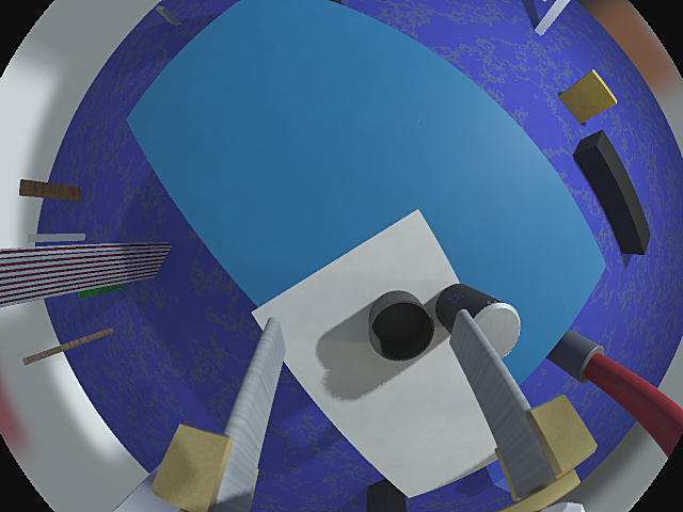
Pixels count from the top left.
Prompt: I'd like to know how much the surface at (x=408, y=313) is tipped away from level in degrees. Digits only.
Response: 0

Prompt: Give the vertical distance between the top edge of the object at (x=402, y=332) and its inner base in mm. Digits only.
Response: 54

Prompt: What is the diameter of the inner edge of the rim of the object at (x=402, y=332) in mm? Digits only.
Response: 73

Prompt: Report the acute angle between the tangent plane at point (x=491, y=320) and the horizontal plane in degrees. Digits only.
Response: 0

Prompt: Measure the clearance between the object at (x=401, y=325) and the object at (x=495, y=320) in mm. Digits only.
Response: 16

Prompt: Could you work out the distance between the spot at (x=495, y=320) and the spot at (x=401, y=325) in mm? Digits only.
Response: 148

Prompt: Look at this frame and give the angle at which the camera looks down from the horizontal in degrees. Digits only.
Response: 83

